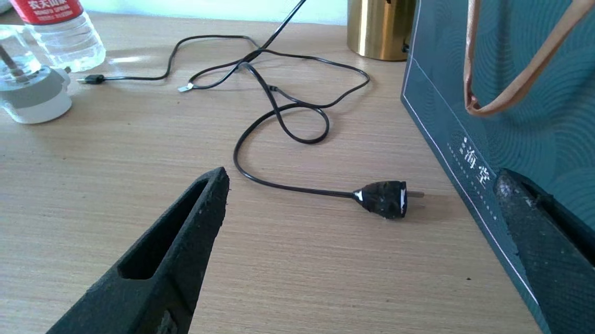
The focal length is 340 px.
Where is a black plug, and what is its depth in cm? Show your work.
Location: (381, 197)
Edges: (388, 181), (388, 218)
Apparent span = 218 - 181 = 37 px
Real span ~ 3.1 cm
Distance from the camera = focal length * real span / apparent span = 340 * 3.1 / 37 = 28.5 cm
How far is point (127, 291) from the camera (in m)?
0.07
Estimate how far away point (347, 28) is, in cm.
50.0
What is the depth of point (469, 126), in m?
0.27
